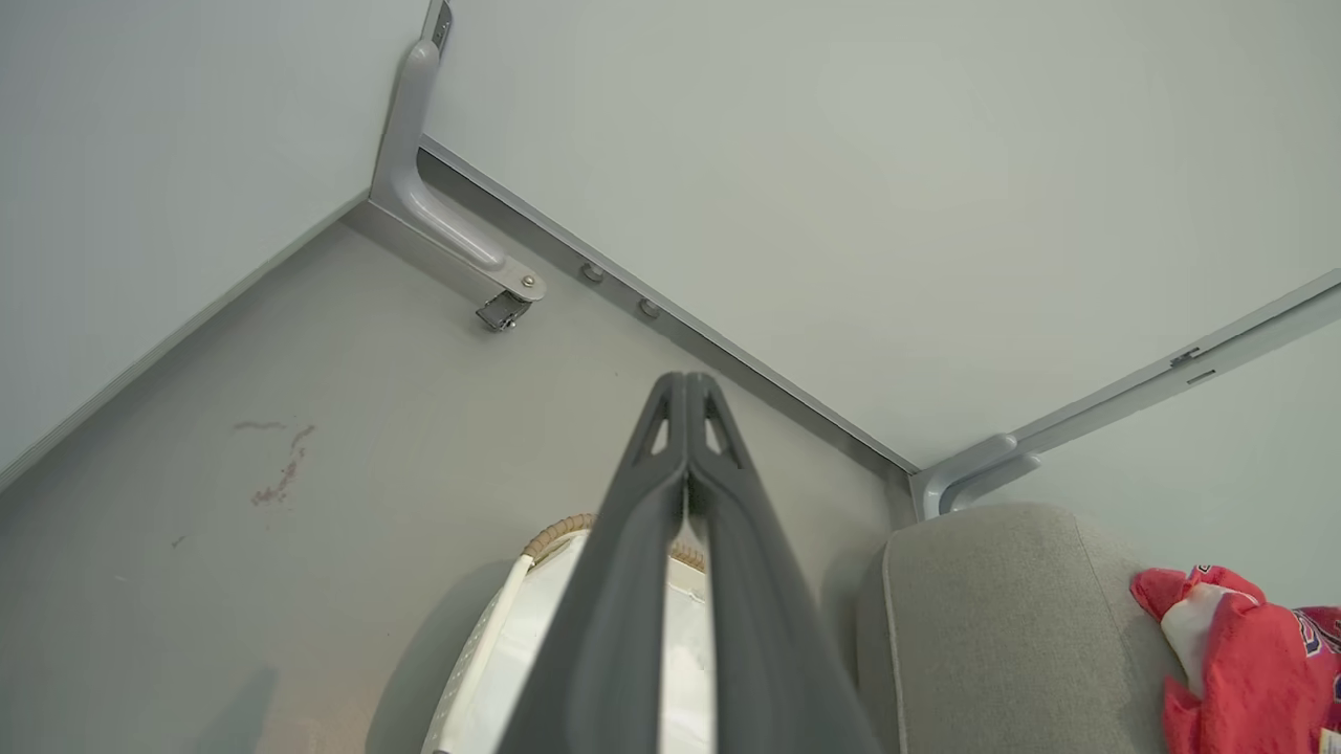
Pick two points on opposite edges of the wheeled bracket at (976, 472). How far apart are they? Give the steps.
Actual size ~ 18.5 cm
Endpoints: (914, 503), (1017, 452)
Size in pixels = sqrt((1017 - 914)**2 + (503 - 452)**2) = 115 px
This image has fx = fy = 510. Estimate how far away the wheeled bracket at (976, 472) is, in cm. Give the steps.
Distance = focal length * actual size / size in pixels = 510 * 18.5 / 115 = 82.0 cm
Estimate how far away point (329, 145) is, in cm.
40.5
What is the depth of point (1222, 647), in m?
0.364
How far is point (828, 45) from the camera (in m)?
0.489
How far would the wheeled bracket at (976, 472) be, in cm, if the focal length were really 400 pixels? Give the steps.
Distance = focal length * actual size / size in pixels = 400 * 18.5 / 115 = 64.3 cm
